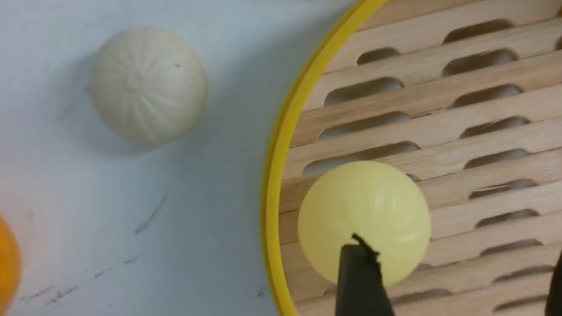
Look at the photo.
proximity winner pixel <409, 35> vs pixel <228, 77>: pixel <409, 35>
pixel <424, 104> range from camera (mm): 213
estimated 3D distance, pixel <274, 14> to pixel <50, 152> (mm): 128
